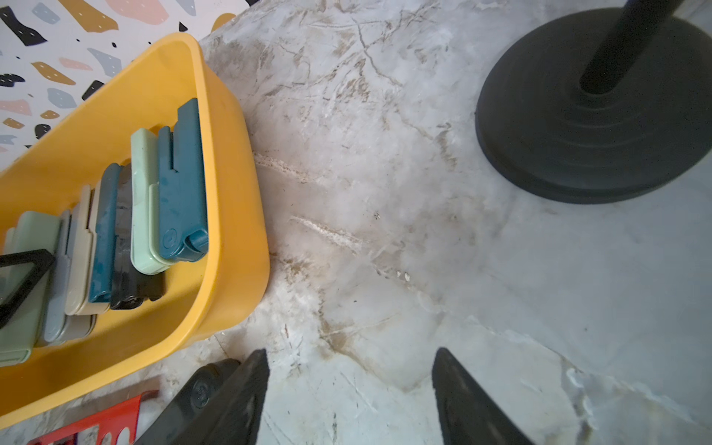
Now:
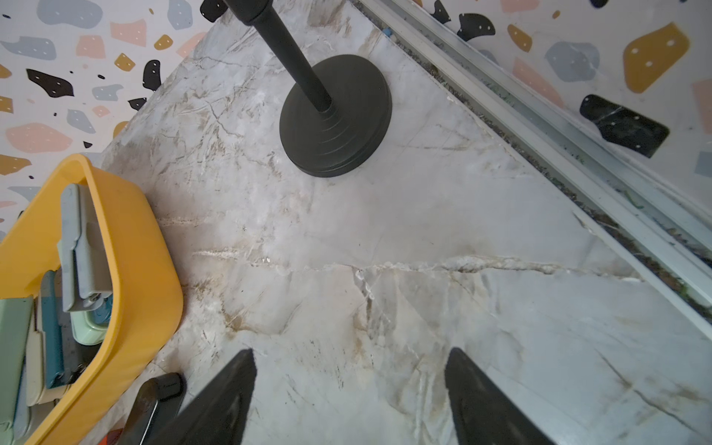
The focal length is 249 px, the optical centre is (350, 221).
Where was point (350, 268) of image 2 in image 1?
[559, 358]
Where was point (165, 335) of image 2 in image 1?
[242, 316]
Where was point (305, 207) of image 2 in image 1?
[490, 227]
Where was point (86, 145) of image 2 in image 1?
[181, 27]
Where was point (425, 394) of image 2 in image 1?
out of view
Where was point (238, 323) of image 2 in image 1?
[339, 342]
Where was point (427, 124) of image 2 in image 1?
out of view
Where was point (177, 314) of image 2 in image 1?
[260, 290]
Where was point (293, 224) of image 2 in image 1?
[463, 245]
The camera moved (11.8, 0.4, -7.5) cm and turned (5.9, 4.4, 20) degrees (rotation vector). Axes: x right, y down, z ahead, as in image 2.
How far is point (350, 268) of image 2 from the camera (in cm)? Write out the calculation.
In image 1: (559, 358)
Lens distortion: small, but non-square pixels can throw off triangulation
Depth ≈ 20.8 cm
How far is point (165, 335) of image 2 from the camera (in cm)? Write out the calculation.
In image 1: (242, 316)
Lens distortion: small, but non-square pixels can throw off triangulation
Depth ≈ 24.1 cm
